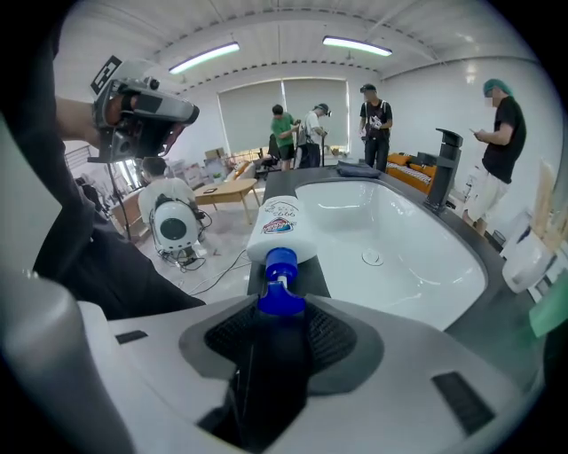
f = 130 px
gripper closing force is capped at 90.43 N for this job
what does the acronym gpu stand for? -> graphics processing unit
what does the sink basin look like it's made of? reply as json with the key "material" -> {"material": "ceramic"}
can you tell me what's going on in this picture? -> a fisheye view from a gripper shows a white bottle with a blue top lying beside a white sink, with several people around the room behind it.
depth from camera for the bottle near (282, 226)
Measure in m. -> 0.14
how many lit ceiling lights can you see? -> two
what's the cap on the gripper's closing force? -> 90.43 N
The spot at (196, 136) — depth? Measure in m. -> 2.87
